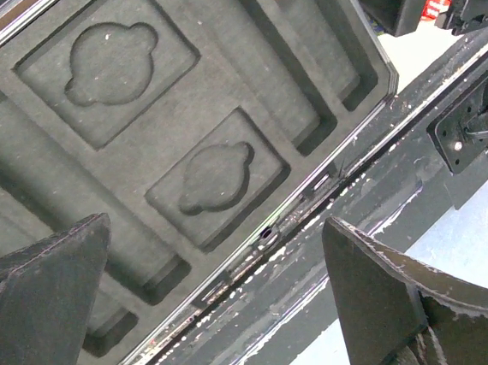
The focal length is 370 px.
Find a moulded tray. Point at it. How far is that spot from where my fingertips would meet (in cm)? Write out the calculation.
Where the fingertips would meet: at (216, 222), depth ~ 14.8 cm
Moulded tray: at (162, 106), depth ~ 23.9 cm
Ahead = object depth - fingertip depth = 23.9 - 14.8 = 9.1 cm
Right of the fingertips ~ -3.9 cm
Down from the fingertips ~ -6.0 cm
Distance = sqrt(ahead**2 + right**2 + down**2) = sqrt(9.1**2 + (-3.9)**2 + (-6.0)**2) = 11.6 cm
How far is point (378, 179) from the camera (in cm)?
38.2
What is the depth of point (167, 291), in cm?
27.1
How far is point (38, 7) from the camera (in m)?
0.206
